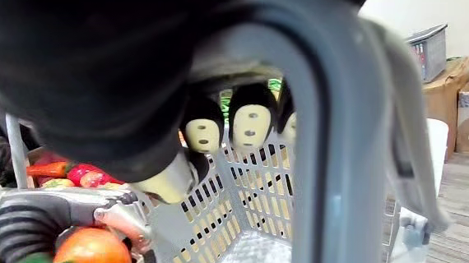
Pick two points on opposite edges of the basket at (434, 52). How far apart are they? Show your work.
Real span: about 18.7 cm
Edges: (425, 29), (442, 70)
Span in the image = sqrt((442 - 425)^2 + (70 - 29)^2) = 44 px
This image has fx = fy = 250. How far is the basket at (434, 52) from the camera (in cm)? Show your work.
Depth = focal length * real span / span in the image = 250 * 18.7 / 44 = 106.2 cm
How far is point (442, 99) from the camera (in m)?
0.950
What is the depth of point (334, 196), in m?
0.049
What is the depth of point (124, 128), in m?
0.062
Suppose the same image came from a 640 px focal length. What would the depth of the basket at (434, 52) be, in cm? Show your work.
Depth = focal length * real span / span in the image = 640 * 18.7 / 44 = 272.0 cm
